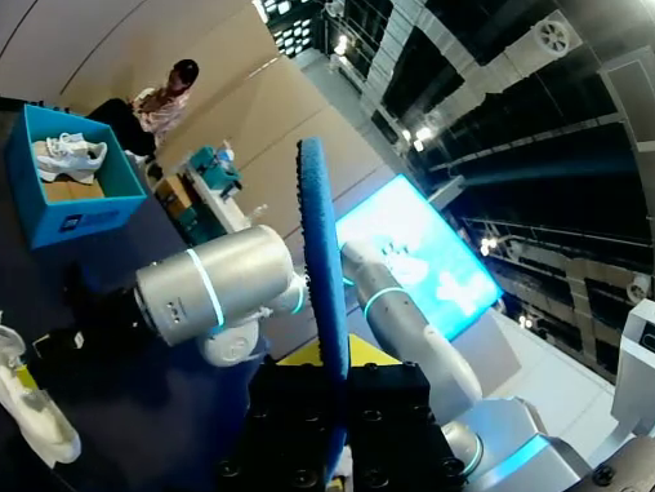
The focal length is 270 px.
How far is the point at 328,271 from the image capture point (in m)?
0.073

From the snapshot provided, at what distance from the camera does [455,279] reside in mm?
1476

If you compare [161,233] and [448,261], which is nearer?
[161,233]

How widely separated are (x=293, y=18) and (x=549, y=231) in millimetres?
7547

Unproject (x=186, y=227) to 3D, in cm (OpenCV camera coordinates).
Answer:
(-101.1, -11.6, 176.6)

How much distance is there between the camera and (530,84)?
2.548 m

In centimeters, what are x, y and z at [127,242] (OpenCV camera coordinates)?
(-59.7, -0.2, 65.1)

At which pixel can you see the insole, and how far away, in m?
[322, 289], 0.074 m

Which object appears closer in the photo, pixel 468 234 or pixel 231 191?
pixel 231 191

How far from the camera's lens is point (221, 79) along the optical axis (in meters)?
2.179

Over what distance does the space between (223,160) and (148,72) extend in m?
1.144

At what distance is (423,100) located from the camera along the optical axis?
4.897 meters

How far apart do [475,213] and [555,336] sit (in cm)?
431.8

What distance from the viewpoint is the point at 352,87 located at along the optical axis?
6629 millimetres

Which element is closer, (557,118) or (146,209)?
(146,209)

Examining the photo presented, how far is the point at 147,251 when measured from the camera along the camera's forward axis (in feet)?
2.388

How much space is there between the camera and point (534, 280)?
17.909 feet

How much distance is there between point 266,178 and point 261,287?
83.61 inches
